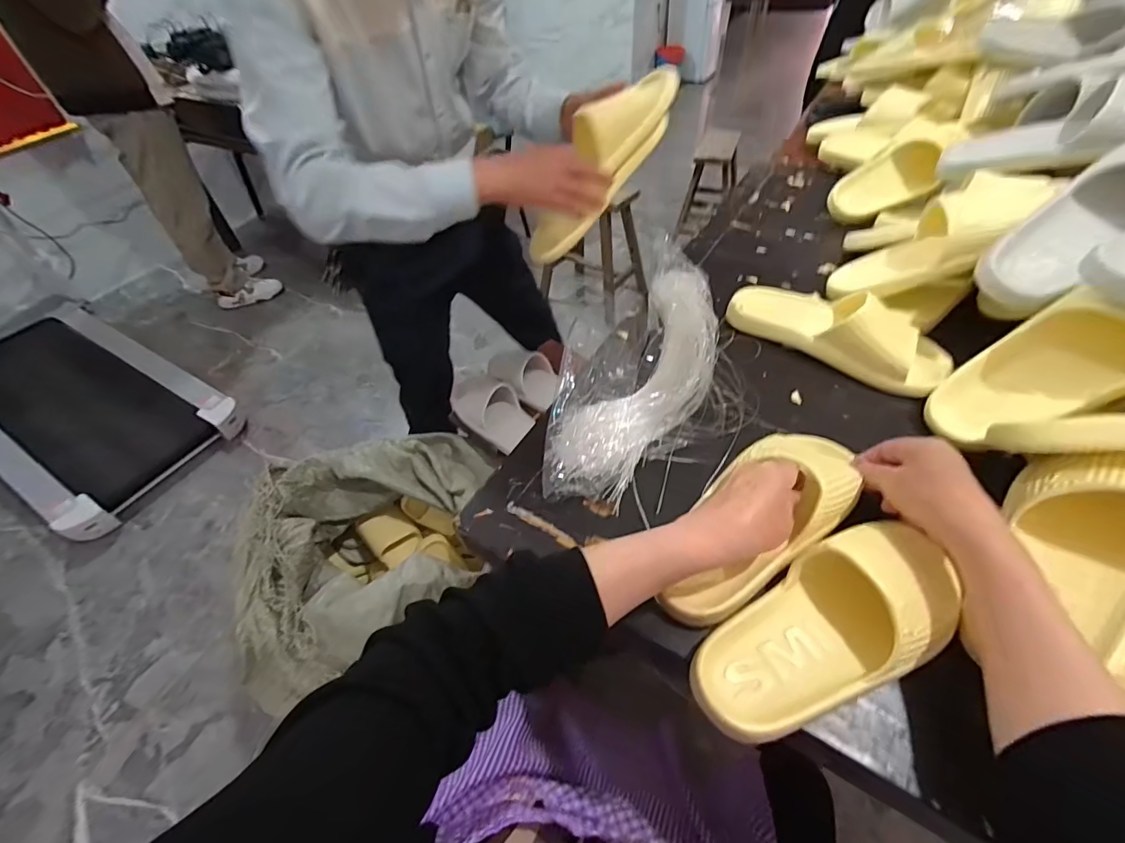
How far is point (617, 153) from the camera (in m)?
0.637
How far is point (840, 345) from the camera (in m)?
0.550
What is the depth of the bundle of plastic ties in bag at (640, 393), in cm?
55.0
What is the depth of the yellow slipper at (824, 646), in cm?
35.0
